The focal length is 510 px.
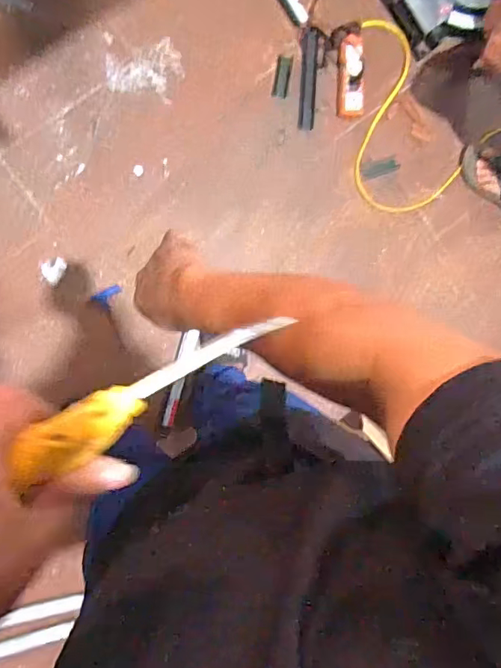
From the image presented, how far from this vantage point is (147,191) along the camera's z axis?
1242 mm

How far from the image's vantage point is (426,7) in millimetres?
1289

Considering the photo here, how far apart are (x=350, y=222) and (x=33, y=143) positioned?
0.789 meters

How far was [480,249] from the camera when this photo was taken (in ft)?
4.672

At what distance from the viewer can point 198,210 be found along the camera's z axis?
1262 millimetres

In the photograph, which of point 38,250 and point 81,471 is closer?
point 81,471

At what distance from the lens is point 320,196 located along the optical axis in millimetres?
1320

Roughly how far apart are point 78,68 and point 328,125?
610mm

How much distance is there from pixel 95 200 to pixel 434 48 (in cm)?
94.3

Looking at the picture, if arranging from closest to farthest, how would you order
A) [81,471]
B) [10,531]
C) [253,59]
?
[10,531] < [81,471] < [253,59]

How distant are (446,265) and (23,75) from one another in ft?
3.723

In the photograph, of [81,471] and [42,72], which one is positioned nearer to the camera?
[81,471]

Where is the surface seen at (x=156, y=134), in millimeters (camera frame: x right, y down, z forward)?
(-226, -479, 1231)

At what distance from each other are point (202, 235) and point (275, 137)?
1.021 feet

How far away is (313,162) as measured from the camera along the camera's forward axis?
1308 mm

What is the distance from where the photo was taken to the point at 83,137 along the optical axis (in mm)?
1198

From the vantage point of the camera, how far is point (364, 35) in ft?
4.200

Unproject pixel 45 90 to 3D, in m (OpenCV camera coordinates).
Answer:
(-0.464, -0.552, 1.157)

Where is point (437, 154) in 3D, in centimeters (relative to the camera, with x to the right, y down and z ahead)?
(49.4, -47.6, 135.4)

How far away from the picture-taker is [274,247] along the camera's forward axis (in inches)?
51.41

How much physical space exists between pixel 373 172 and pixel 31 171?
845mm

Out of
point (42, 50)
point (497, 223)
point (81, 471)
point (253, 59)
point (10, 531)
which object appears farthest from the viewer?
point (497, 223)

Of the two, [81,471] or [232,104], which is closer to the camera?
[81,471]
